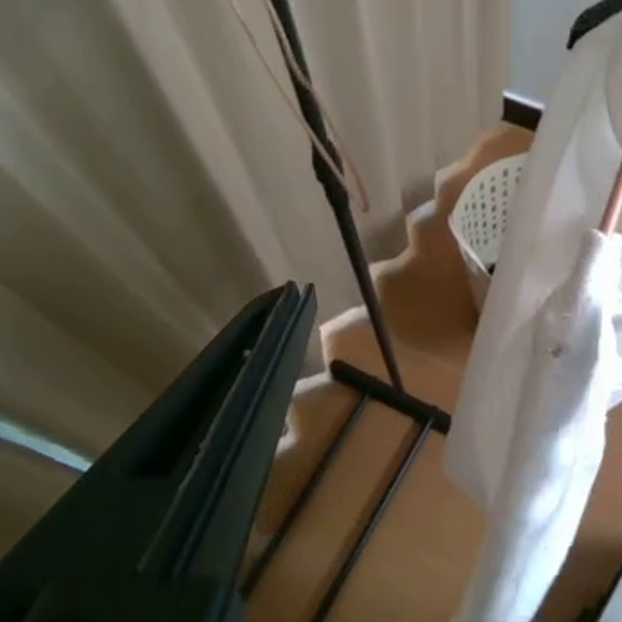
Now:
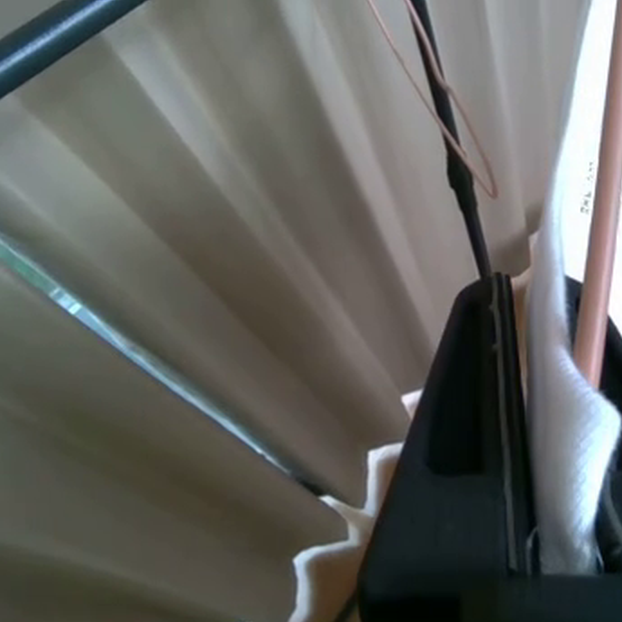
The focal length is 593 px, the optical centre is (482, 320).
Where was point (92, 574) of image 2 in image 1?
out of view
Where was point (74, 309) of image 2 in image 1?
out of view
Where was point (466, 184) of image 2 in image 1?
[334, 182]
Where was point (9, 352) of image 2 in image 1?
out of view
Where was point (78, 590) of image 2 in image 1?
out of view
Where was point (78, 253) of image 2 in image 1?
out of view
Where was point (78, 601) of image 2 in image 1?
out of view
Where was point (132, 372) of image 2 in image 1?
out of view
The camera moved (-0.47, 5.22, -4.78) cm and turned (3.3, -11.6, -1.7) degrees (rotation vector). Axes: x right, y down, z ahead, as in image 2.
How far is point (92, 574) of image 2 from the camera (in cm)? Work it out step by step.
Match in image 1: out of view, so can't triangulate
Depth by eye ≈ 79.4 cm
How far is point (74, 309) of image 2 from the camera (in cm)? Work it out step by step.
Match in image 1: out of view, so can't triangulate
Depth by eye ≈ 61.9 cm
